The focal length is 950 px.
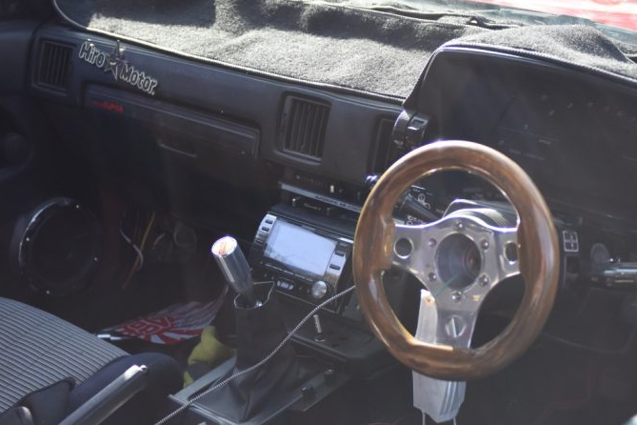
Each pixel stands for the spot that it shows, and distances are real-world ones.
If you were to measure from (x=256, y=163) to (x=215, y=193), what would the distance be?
38 cm

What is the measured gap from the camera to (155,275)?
141 inches

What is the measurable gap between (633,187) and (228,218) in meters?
1.50

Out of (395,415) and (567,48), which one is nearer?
(567,48)

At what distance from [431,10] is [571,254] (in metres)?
1.21

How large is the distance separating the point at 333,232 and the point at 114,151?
1.05 meters

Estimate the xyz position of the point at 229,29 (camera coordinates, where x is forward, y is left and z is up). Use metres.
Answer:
(3.07, 0.28, 0.59)

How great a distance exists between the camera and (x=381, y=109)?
8.18 feet

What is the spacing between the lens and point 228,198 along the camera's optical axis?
10.4 ft

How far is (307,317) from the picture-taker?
7.64ft

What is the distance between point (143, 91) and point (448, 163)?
66.6 inches

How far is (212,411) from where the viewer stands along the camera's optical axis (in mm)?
2354

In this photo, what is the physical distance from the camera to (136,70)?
3.07m

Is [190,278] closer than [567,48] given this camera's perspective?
No

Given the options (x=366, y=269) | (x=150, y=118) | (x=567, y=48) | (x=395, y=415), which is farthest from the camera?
(x=150, y=118)

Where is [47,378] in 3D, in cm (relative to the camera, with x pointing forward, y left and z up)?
(225, 63, -39)

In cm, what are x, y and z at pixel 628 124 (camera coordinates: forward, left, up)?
(212, -70, 20)

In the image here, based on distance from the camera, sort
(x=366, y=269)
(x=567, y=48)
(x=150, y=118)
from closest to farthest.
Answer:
(x=366, y=269)
(x=567, y=48)
(x=150, y=118)

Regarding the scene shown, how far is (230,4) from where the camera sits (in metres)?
3.15

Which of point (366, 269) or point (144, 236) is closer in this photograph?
point (366, 269)

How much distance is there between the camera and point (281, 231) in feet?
8.91

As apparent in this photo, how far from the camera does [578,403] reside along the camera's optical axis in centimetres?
262

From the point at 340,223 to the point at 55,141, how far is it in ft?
4.29
